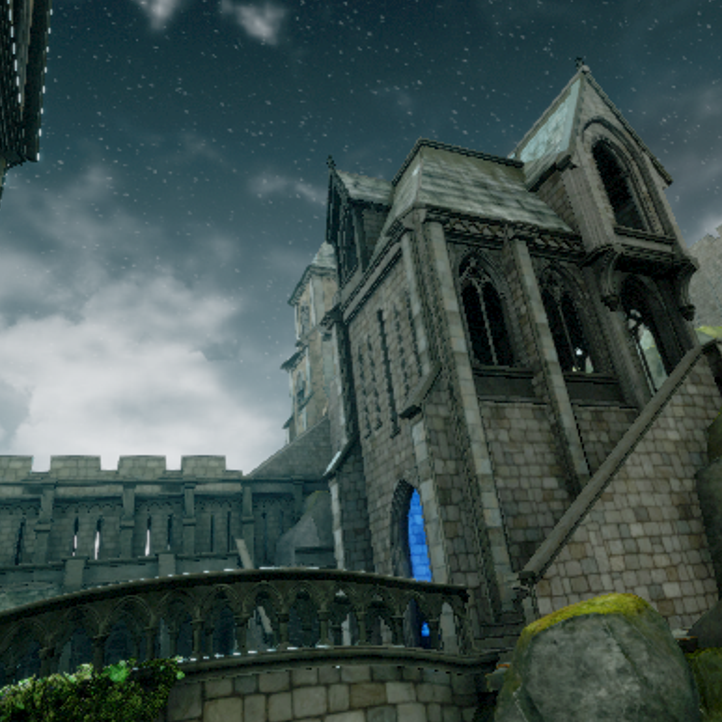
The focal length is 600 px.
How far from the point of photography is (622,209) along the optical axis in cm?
2464

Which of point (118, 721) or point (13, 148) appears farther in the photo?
point (13, 148)

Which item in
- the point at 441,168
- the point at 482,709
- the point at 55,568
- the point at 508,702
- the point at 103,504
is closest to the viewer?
the point at 508,702

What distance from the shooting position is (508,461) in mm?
16169

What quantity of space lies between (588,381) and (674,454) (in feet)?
13.4

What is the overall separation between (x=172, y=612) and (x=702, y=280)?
54391 mm

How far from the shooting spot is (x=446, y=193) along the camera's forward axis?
20.7 m

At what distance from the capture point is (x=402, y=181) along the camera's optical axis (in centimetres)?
2518

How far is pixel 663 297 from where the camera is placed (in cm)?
2223

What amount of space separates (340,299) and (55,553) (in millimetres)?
17457

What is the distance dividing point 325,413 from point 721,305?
3719cm

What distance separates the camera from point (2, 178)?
14994 mm

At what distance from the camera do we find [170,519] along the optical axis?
3328cm

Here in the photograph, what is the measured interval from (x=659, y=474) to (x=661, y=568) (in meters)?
2.31

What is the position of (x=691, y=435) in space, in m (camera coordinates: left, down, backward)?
(-8.86, 1.96, -15.86)

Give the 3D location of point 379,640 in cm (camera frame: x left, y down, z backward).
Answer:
(-64, 892, -1961)

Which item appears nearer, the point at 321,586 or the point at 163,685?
the point at 163,685

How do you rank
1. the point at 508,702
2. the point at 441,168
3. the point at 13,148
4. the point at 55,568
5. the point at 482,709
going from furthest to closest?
1. the point at 55,568
2. the point at 441,168
3. the point at 13,148
4. the point at 482,709
5. the point at 508,702

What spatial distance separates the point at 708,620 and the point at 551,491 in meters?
6.73

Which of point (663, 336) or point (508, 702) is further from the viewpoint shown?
point (663, 336)

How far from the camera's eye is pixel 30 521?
27994 millimetres

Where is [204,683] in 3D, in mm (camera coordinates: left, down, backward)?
(2256, 4661, -8980)

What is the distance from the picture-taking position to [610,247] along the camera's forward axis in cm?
2016
